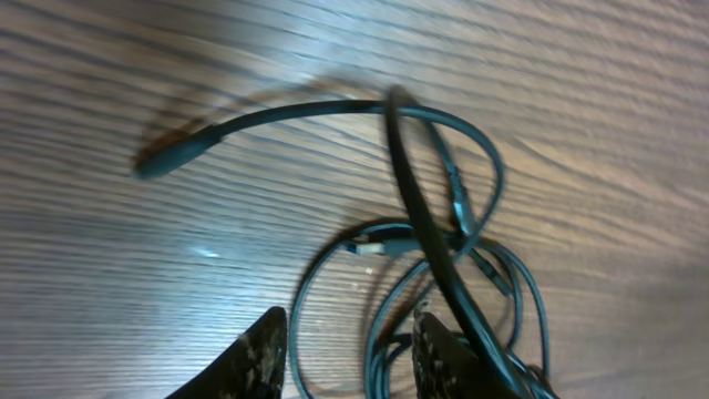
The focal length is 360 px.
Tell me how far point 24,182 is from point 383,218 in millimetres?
140

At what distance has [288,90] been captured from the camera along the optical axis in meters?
0.138

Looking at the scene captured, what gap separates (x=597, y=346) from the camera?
0.935 ft

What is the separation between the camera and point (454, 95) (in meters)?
0.160

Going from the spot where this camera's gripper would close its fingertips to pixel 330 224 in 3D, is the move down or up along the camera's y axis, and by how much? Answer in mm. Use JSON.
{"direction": "up", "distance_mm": 22}

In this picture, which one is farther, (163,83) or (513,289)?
(513,289)

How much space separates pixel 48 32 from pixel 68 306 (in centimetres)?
10.5

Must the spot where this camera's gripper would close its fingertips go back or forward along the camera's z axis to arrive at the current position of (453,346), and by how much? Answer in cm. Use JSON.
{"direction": "back", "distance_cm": 2.4}

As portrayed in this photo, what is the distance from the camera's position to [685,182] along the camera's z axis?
0.233 m

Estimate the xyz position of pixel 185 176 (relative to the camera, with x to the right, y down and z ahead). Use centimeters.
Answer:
(-6.6, -0.9, 14.0)

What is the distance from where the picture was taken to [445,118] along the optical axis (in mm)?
158

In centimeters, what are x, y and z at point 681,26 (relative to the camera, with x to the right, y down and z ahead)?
(16.5, -8.8, 18.1)

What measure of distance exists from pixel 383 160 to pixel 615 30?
0.129 m

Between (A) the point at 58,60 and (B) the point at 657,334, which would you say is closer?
(A) the point at 58,60

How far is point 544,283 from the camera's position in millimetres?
232

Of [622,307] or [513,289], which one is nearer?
[513,289]

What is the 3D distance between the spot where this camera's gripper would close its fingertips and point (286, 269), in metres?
0.082

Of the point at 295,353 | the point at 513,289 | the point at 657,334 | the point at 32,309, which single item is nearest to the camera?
the point at 32,309

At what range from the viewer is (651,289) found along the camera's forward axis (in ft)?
0.900

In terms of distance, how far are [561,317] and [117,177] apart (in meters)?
0.279

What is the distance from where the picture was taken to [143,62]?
12.1 cm

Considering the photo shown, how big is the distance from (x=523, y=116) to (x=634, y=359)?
27.9 cm

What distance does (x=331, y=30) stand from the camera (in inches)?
5.28

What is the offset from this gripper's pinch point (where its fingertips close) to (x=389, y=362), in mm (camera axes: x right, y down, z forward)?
(21, 63, 117)

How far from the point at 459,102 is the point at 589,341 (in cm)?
23.7

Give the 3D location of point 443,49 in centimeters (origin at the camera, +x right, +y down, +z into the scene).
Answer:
(3.7, -6.3, 15.0)

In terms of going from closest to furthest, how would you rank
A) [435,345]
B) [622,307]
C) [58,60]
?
[435,345] → [58,60] → [622,307]
